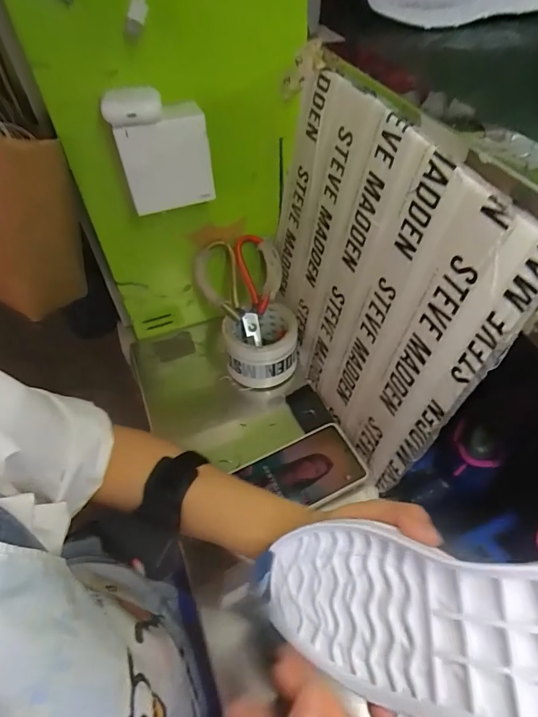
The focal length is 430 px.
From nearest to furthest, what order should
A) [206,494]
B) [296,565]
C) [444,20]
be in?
1. [296,565]
2. [206,494]
3. [444,20]

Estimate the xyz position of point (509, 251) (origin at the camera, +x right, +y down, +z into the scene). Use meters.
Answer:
(0.153, -0.068, 0.273)

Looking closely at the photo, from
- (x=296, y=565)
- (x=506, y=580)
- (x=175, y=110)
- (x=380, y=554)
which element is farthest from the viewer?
(x=175, y=110)

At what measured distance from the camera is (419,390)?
15.03 inches

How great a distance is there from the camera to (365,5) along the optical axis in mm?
513

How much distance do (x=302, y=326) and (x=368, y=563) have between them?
346 millimetres

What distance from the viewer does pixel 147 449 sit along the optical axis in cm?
37.5

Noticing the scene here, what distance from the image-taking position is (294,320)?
1.901 feet

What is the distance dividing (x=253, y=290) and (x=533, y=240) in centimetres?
36.7

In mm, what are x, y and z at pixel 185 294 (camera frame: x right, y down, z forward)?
(-118, -91, 607)

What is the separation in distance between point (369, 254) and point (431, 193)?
95 millimetres

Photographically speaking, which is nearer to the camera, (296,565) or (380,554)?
(380,554)

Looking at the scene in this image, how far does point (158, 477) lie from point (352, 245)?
11.29 inches

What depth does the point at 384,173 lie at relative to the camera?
0.368 m

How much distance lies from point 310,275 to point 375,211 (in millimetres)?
141

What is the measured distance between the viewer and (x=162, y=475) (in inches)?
14.34

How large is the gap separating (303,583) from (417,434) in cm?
17.4

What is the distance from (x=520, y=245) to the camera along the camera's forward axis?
26.6cm

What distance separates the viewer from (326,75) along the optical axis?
41.8 centimetres

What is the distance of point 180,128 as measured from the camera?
1.315 ft

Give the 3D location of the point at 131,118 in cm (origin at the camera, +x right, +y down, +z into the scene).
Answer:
(-12.1, -21.2, 37.9)

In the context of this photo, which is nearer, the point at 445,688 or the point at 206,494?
the point at 445,688

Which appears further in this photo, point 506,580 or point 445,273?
point 445,273
